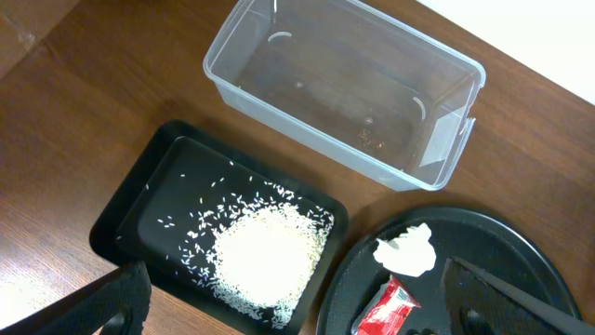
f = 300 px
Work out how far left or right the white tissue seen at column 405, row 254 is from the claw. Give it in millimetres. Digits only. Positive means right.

+135

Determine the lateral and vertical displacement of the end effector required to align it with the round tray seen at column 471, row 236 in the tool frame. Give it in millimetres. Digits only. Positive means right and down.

[+249, +206]

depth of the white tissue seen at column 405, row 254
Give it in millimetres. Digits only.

379

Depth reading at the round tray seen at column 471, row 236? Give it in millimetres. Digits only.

432

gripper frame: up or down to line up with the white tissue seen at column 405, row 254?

down

